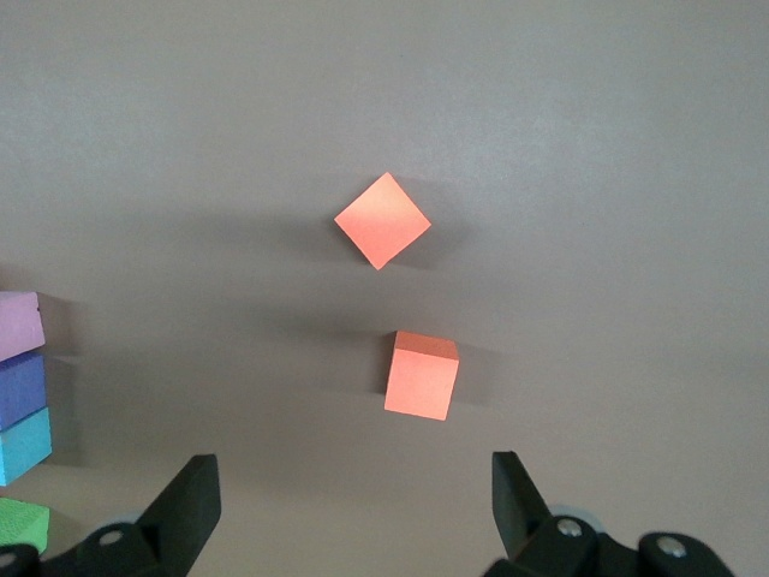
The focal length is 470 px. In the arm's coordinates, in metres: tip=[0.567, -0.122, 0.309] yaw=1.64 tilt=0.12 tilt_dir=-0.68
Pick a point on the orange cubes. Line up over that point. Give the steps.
Orange cubes: at (421, 374)
Where the gripper would land: (397, 287)
Offset right in the picture ≈ 0.024 m
Offset up in the picture ≈ -0.070 m
Picture right, in the arm's axes = (cos(yaw), sin(yaw)) = (cos(1.64), sin(1.64)) = (-0.069, 0.998)
Picture up, in the arm's axes = (-sin(yaw), cos(yaw)) = (-0.998, -0.069)
Move = offset right × picture right + offset up × picture up = 0.024 × (-0.069, 0.998) + (-0.070) × (-0.998, -0.069) = (0.068, 0.029) m
Target = tip + move = (0.567, -0.122) + (0.068, 0.029) = (0.635, -0.093) m
Length of the move = √(0.068² + 0.029²) = 0.074 m
Lined up before moving (within 0.02 m)? 0.074 ≥ 0.02, so no
